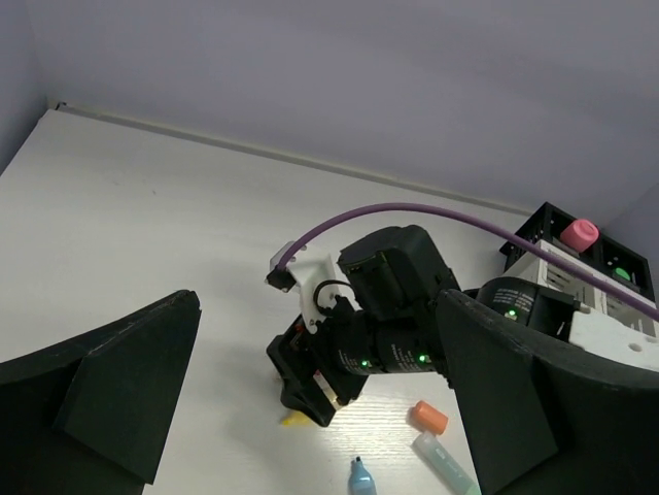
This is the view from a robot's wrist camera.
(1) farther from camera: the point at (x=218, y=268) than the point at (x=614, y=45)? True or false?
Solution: false
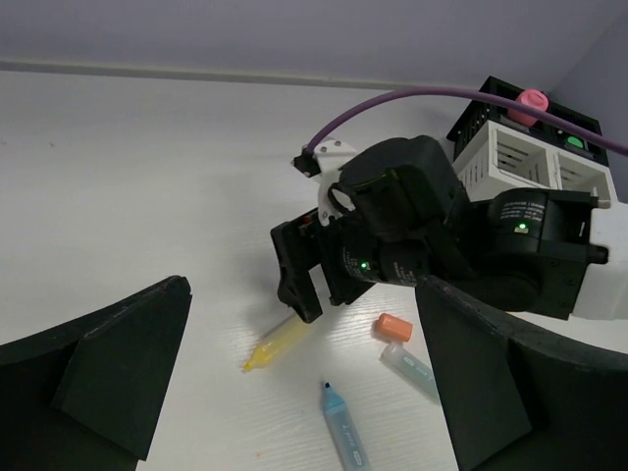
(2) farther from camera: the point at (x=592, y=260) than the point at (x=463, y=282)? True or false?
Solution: false
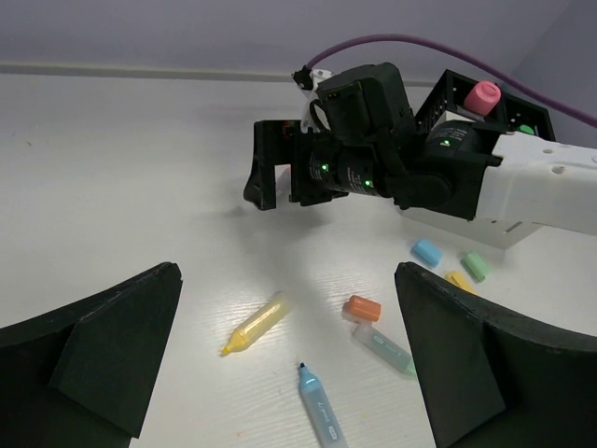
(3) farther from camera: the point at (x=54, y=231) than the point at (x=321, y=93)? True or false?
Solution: true
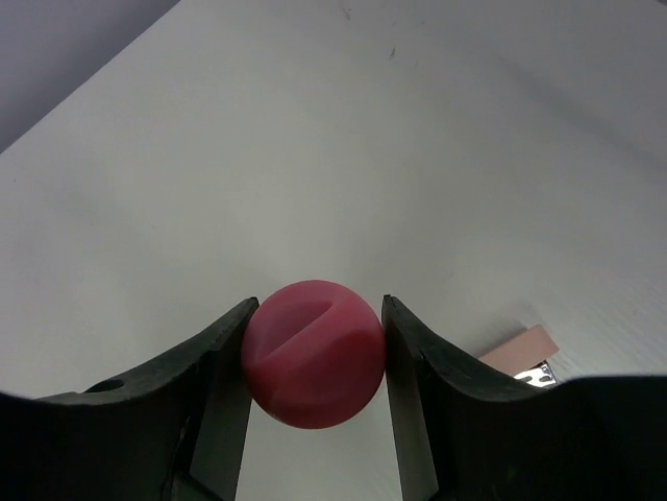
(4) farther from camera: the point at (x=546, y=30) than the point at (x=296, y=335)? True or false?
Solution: true
